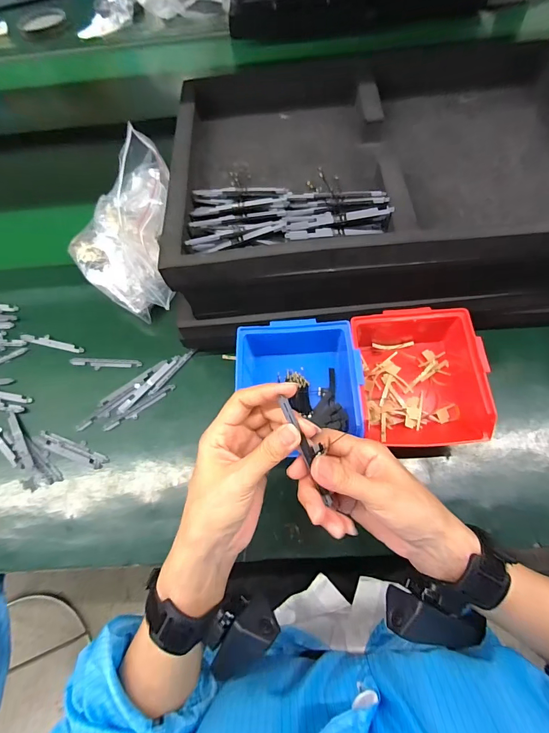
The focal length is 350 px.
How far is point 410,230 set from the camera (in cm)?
30.0

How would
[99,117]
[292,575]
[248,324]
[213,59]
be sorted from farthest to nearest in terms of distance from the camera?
[99,117] > [213,59] > [292,575] > [248,324]

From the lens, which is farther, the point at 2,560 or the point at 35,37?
the point at 35,37

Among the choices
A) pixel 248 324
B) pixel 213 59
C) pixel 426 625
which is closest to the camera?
pixel 426 625

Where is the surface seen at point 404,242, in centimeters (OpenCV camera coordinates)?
(11.0, -10.4, 29.6)

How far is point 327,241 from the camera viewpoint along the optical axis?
0.31 metres

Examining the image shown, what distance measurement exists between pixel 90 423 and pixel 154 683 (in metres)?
0.26

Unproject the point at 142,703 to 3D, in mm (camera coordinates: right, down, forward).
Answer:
(-94, 240, 251)

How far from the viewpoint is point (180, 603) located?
9.96 inches

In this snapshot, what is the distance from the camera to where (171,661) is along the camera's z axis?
26.6 cm

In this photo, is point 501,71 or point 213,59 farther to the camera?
point 213,59

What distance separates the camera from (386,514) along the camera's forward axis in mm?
251

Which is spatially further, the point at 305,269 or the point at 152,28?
the point at 152,28

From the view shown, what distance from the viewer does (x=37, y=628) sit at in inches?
37.21

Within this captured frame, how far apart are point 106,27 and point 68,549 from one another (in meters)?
1.09

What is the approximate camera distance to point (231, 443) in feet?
0.87

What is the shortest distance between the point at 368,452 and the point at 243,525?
110mm

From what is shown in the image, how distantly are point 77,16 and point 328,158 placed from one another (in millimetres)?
1169

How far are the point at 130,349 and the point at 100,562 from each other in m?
0.25

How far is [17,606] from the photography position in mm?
938

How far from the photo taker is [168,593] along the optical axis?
0.25m

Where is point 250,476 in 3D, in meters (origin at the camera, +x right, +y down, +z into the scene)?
(-0.017, 0.076, 0.244)

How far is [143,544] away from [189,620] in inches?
5.10
